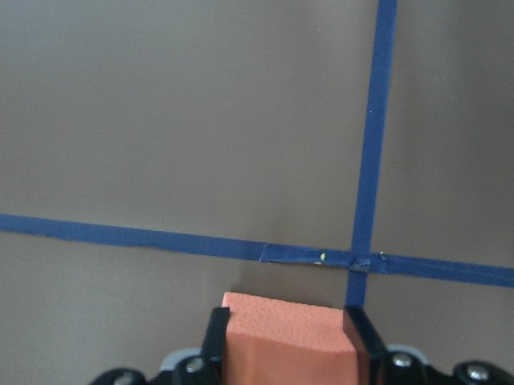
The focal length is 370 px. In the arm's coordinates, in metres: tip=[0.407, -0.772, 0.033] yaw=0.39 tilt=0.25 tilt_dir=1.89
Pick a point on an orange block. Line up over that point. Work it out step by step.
Orange block: at (288, 332)
Going straight down, the gripper lands at: (286, 327)
Error right in the image ≈ 0.000 m
Error up in the image ≈ 0.000 m
Image right, in the arm's axes = (cos(yaw), sin(yaw)) = (cos(0.39), sin(0.39)) = (0.925, 0.380)
Image up, in the arm's axes = (-sin(yaw), cos(yaw)) = (-0.380, 0.925)
Move = error right × image right + error up × image up = 0.000 × (0.925, 0.380) + 0.000 × (-0.380, 0.925) = (0.000, 0.000) m
Goal = tip + move = (0.407, -0.772) + (0.000, 0.000) = (0.407, -0.772) m
Length of the move = √(0.000² + 0.000²) = 0.000 m
Already lined up (within 0.02 m)? 0.000 < 0.02, so yes
